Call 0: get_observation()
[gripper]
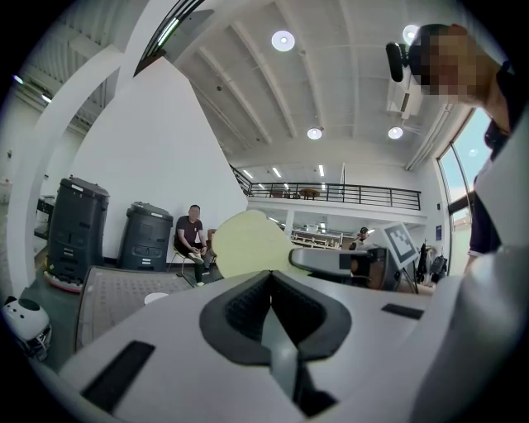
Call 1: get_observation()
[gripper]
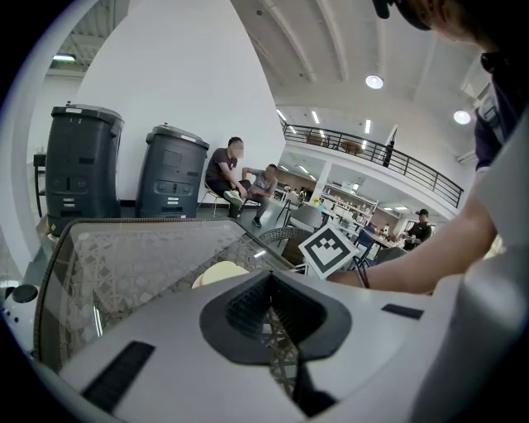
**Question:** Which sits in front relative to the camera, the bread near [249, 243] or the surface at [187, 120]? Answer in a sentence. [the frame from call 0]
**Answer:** Looking at the bread near [249, 243] and the surface at [187, 120], what sits nearer the lens is the bread near [249, 243].

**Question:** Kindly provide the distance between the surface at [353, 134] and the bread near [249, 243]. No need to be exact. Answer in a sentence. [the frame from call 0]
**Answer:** The 3D distance between the surface at [353, 134] and the bread near [249, 243] comes to 7.2 m.

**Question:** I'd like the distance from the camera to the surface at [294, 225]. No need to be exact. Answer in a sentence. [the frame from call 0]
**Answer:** The surface at [294, 225] is at a depth of 6.8 m.

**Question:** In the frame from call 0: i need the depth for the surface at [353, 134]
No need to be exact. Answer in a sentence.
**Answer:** The z-distance from the camera to the surface at [353, 134] is 4.7 m.

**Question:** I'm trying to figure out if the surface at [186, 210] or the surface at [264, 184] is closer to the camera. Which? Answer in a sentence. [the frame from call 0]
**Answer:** Looking at the surface at [186, 210] and the surface at [264, 184], what sits nearer the lens is the surface at [186, 210].

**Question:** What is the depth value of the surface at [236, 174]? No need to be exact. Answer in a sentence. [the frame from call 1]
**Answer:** The z-distance from the camera to the surface at [236, 174] is 2.4 m.

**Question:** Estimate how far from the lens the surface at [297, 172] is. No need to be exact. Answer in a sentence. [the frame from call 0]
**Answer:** The surface at [297, 172] lies at roughly 7.3 m from the camera.

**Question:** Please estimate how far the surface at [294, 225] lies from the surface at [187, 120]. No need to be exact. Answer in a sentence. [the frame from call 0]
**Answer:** The estimated distance from the surface at [187, 120] to the surface at [294, 225] is 6.3 m.

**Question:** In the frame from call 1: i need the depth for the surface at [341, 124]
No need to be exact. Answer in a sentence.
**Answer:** The surface at [341, 124] lies at roughly 5.2 m from the camera.

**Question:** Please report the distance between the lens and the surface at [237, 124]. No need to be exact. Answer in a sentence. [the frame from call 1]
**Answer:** The camera is separated from the surface at [237, 124] by 1.9 m.

